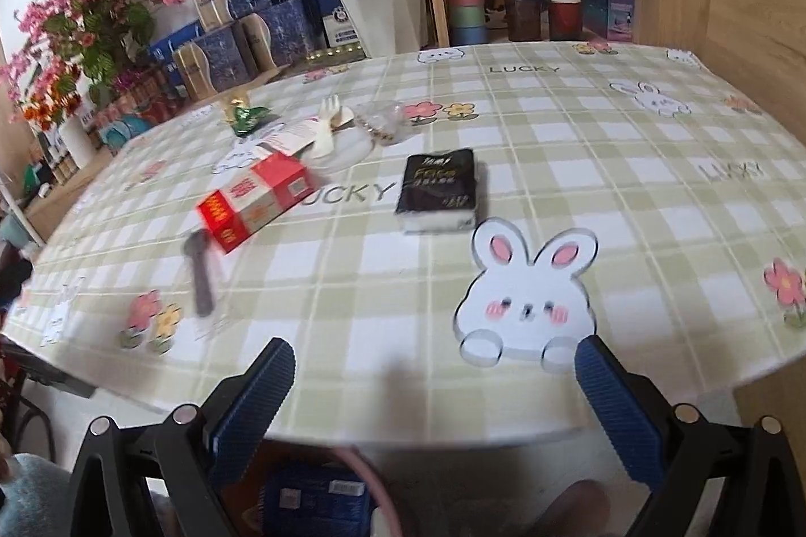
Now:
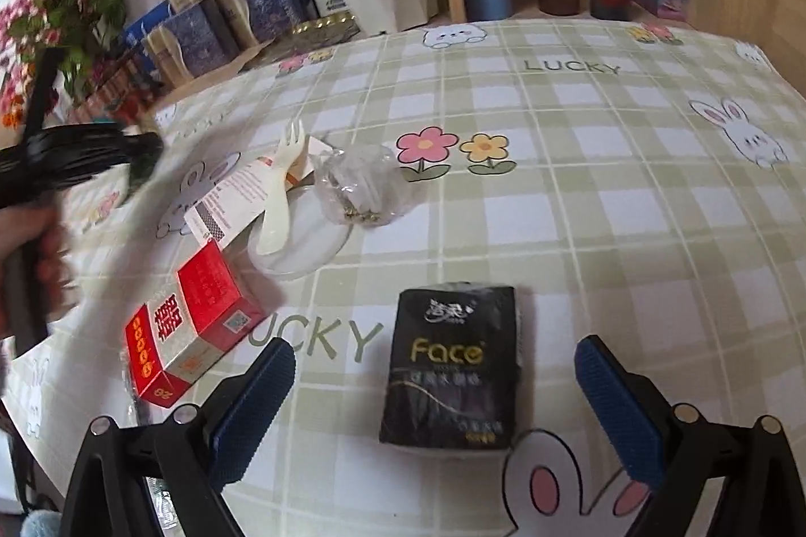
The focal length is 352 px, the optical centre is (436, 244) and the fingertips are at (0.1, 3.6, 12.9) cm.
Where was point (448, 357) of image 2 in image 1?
[436, 174]
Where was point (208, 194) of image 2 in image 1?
[266, 138]
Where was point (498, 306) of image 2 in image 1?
[463, 156]
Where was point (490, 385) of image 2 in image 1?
[460, 181]
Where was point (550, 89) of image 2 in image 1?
[505, 81]
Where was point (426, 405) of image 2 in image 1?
[422, 194]
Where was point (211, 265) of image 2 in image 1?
[279, 159]
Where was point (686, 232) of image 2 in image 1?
[591, 140]
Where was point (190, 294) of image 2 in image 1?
[264, 172]
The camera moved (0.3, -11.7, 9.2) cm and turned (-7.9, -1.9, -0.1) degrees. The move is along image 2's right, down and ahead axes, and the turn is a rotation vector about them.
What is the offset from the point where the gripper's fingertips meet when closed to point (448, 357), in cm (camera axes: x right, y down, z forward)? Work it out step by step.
Same point in image 1: (436, 174)
Lens distortion: small
Without the rotation = (436, 174) rotated by (7.9, 1.9, 0.1) degrees = (448, 122)
Disparity in y = 122 - 357 = -235 px
Pixels from centre = 122 - 244 = -122 px
Depth = (focal length * move down - pixels from centre * move ahead) / disparity = (352 * (-11.7) - (-122) * 9.2) / (-235) = (-4118.4 - (-1122.4)) / (-235) = -2996 / (-235) = 12.7 cm
Right of the camera ~ 0.5 cm
Down from the camera ~ 4.3 cm
Offset = (right, down, depth) - fingertips = (0.5, 4.3, 12.7) - (0.1, 3.6, 12.9) = (0.4, 0.7, -0.2) cm
Would closing now pinch that exact spot? yes
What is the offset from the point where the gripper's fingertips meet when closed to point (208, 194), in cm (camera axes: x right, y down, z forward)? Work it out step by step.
Same point in image 1: (266, 138)
Lens distortion: too large to triangulate
Depth by eye ~ 21.9 cm
Right of the camera ~ -16.9 cm
Down from the camera ~ -3.7 cm
Offset = (right, down, depth) - fingertips = (-16.9, -3.7, 21.9) - (0.1, 3.6, 12.9) = (-17.0, -7.3, 9.0) cm
Would closing now pinch that exact spot? no
